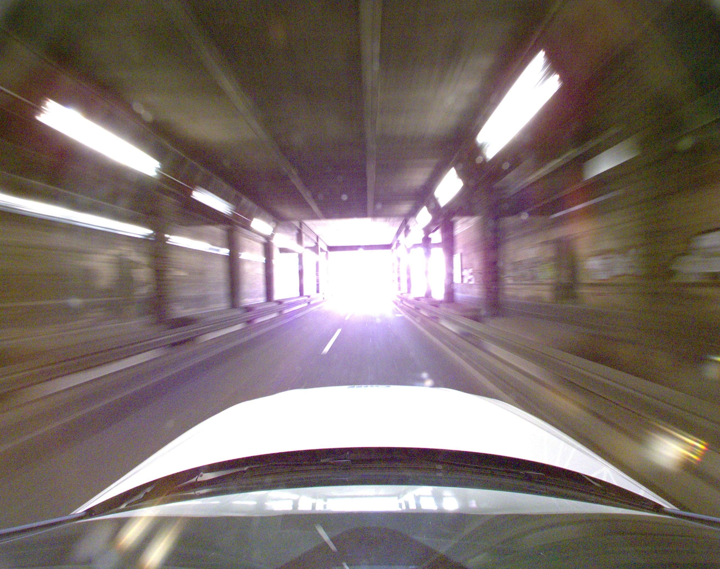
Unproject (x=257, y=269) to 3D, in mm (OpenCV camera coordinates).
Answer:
(-10508, -1328, 26365)

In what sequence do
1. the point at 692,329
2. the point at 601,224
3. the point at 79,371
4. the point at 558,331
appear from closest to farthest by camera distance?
the point at 558,331 < the point at 79,371 < the point at 692,329 < the point at 601,224

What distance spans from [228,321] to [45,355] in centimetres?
468

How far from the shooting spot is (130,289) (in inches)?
485

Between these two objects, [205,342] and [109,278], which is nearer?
[205,342]

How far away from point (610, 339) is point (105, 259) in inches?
666

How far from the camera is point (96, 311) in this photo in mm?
10660

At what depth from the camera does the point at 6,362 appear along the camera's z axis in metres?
3.57

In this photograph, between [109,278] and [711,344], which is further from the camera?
[109,278]

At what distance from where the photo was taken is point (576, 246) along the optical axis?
11.4 m

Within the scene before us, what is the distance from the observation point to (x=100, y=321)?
35.5ft

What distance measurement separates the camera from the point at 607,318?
830cm

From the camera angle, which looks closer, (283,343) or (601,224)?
(283,343)

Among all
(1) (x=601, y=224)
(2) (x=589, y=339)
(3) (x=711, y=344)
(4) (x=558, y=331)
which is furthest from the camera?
(1) (x=601, y=224)

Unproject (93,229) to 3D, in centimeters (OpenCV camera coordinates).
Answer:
(-1073, -208, 1064)

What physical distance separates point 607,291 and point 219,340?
13323mm

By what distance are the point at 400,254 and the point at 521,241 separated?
9.96m

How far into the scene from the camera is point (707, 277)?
7.16m

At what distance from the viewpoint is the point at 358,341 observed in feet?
24.3

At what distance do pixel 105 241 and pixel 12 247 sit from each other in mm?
3034

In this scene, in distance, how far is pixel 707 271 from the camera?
715 cm

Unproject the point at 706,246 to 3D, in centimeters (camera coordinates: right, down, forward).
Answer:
(904, -96, 713)

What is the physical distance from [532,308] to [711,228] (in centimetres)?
567
